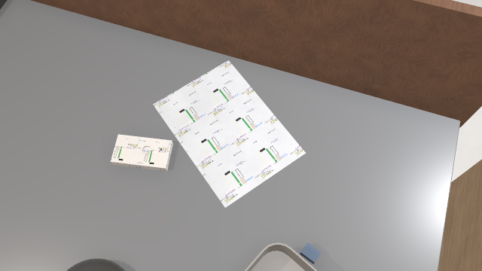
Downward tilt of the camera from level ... 65°
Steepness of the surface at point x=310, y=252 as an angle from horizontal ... 1°
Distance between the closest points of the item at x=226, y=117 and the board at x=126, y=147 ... 13 mm
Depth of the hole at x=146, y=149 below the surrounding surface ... 3 mm
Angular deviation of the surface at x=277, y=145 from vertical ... 90°
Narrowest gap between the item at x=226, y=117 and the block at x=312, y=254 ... 152 mm
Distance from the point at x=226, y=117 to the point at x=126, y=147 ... 227 mm
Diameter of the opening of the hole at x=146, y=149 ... 19 mm
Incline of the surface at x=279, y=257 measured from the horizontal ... 0°
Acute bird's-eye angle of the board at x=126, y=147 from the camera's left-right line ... 8°
